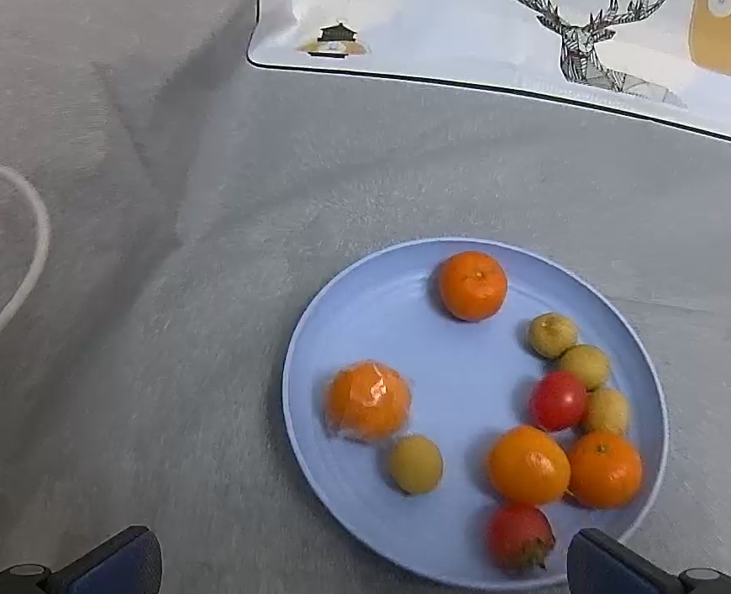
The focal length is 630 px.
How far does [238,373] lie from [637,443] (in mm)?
210

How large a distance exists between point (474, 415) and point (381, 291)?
0.085 m

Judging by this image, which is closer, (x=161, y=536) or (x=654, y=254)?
(x=161, y=536)

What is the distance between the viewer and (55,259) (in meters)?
0.239

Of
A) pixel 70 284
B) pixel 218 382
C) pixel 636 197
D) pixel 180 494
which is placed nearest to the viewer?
pixel 70 284

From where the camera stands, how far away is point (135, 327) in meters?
0.320

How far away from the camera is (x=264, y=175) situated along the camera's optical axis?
41.7 centimetres

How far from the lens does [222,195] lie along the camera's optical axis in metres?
0.402

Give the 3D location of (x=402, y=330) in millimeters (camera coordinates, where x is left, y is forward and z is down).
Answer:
(-20, 338, 18)

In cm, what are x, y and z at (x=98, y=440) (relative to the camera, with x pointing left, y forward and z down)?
(12.8, 27.4, 6.6)

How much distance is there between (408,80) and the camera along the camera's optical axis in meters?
0.502

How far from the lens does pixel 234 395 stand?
31.0 cm

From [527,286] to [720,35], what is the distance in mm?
436

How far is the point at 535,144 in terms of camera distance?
1.511 ft

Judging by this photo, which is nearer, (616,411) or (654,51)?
(616,411)

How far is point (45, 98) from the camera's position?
9.73 inches

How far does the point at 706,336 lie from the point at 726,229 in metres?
0.116

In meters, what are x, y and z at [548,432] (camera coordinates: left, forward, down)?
(-0.094, 0.307, 0.068)

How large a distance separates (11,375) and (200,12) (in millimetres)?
264

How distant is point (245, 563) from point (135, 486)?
0.218 ft

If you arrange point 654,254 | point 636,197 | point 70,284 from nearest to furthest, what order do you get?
1. point 70,284
2. point 654,254
3. point 636,197

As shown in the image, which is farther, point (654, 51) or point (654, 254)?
point (654, 51)

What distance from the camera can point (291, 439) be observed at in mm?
272
